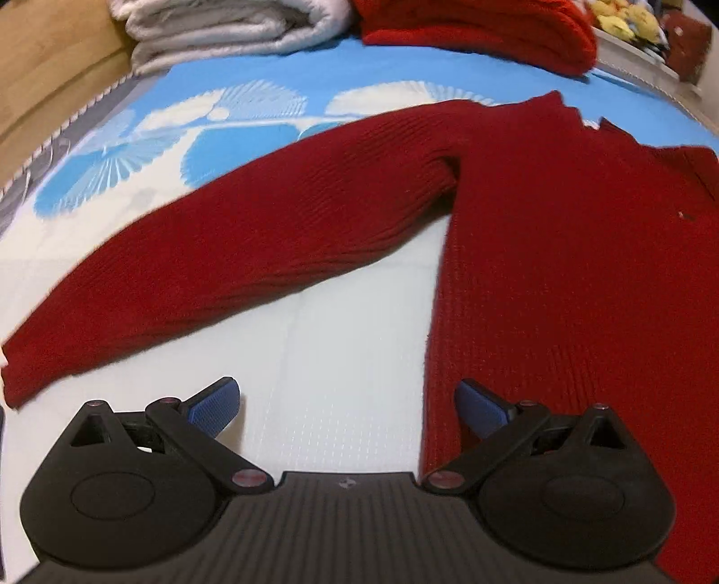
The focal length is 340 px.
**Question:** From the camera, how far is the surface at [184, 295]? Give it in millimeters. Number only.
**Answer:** 199

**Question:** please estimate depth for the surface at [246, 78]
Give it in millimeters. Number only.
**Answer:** 463

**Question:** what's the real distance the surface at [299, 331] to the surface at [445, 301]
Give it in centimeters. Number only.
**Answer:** 8.6

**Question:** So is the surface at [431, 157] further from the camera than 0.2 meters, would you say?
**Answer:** yes

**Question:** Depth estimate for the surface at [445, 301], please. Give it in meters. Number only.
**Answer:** 0.189

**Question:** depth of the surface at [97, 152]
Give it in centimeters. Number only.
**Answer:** 36.8

